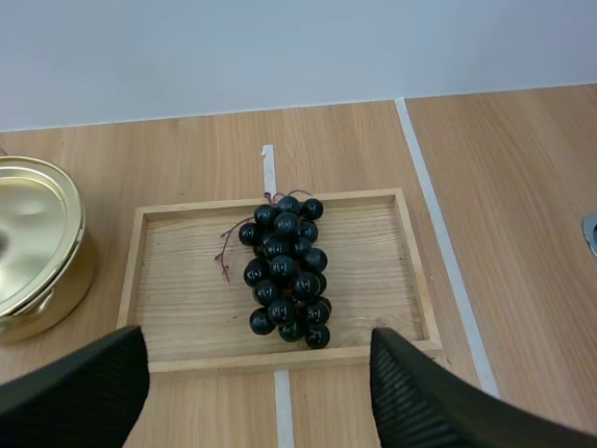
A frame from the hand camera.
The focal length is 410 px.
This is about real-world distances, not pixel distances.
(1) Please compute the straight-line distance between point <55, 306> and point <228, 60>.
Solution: 0.293 m
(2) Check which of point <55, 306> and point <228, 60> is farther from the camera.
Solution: Point <228, 60>
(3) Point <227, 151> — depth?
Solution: 0.463 m
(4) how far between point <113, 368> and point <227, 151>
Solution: 0.386 m
